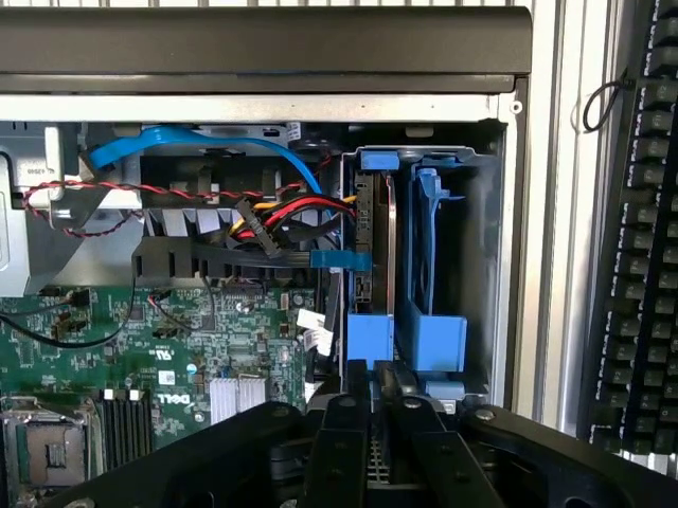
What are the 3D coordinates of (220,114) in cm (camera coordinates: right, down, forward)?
(-4.8, -5.9, 17.1)

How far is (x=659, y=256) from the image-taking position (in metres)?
0.31

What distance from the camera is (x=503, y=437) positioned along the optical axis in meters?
0.10

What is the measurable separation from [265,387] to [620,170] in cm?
33.2

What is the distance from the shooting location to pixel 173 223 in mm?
251

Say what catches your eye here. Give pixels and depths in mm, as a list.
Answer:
- disk (375,249): 196 mm

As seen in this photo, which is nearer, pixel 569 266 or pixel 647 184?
pixel 647 184

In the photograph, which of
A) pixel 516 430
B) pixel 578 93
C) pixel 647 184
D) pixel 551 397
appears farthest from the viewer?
pixel 551 397

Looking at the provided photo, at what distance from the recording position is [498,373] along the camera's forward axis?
185mm

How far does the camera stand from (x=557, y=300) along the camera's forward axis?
1.154 ft

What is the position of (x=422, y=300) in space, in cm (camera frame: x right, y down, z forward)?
(4.5, 2.2, 22.6)

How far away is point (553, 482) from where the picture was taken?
8.6 cm

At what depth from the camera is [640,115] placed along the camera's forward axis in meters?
0.31

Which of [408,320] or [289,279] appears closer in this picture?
[408,320]

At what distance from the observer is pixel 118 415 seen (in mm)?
341

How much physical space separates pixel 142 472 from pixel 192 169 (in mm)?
193

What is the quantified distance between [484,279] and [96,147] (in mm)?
195

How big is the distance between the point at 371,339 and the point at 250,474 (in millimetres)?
108
